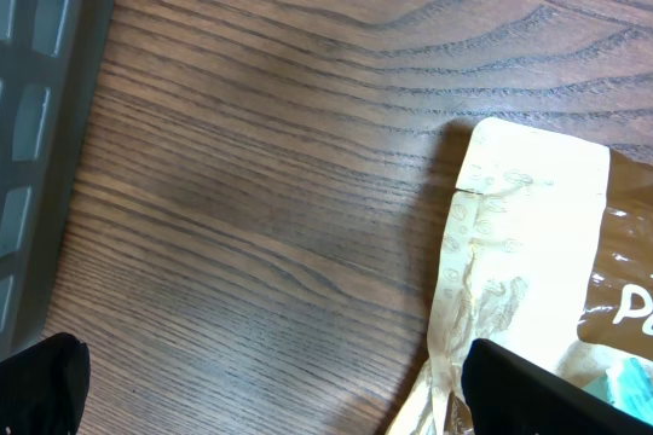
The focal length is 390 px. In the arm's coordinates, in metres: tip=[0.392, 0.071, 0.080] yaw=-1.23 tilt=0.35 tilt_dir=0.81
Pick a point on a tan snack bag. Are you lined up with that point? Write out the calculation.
Tan snack bag: at (547, 285)
Spot straight below the gripper: (299, 266)
Error right in the picture ≈ 0.082 m
Error up in the picture ≈ 0.009 m (as if seen from straight overhead; perspective puts the point's pixel below the landing spot)
Picture right, in the arm's axes = (cos(yaw), sin(yaw)) = (cos(-1.23), sin(-1.23)) = (0.334, -0.942)
Picture up, in the arm's axes = (-sin(yaw), cos(yaw)) = (0.942, 0.334)
Move = error right × picture right + error up × picture up = 0.082 × (0.334, -0.942) + 0.009 × (0.942, 0.334) = (0.036, -0.074) m
Target = tip + move = (0.392, 0.071) + (0.036, -0.074) = (0.428, -0.003) m
Distance to move = √(0.036² + (-0.074)²) = 0.082 m
Lined up (within 0.02 m)? 0.082 ≥ 0.02, so no
